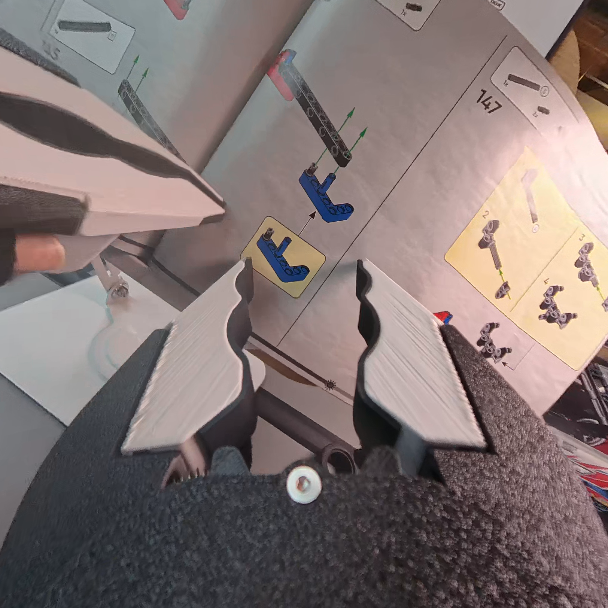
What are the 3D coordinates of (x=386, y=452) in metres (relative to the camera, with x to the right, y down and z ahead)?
(0.016, 0.029, 0.061)

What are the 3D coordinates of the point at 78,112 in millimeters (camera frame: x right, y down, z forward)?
(-77, -66, 101)

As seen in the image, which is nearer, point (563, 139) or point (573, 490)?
point (573, 490)

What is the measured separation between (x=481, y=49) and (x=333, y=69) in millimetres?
66

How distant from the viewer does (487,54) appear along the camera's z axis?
0.128 metres

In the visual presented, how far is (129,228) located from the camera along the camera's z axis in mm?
108

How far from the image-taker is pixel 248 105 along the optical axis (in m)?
0.143

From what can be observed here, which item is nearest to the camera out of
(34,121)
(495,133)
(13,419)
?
(34,121)

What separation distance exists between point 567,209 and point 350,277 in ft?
0.391

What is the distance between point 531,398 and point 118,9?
30.5 centimetres

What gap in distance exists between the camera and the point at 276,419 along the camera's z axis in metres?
0.322

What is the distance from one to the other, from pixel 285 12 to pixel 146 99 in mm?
79

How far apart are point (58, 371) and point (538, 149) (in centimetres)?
36.9

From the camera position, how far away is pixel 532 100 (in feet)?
0.443

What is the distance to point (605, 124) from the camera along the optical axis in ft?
10.485

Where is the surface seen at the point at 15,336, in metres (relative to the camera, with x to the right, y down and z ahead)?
(-0.251, 0.028, 0.267)

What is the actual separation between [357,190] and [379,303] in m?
0.067

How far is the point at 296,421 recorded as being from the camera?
0.331 m

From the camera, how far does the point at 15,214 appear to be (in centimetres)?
7.7

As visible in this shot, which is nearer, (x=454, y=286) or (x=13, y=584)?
(x=13, y=584)

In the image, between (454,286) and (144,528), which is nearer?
(144,528)

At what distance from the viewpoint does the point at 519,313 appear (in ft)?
0.536

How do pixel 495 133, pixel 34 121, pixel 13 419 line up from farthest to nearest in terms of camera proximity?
1. pixel 13 419
2. pixel 495 133
3. pixel 34 121
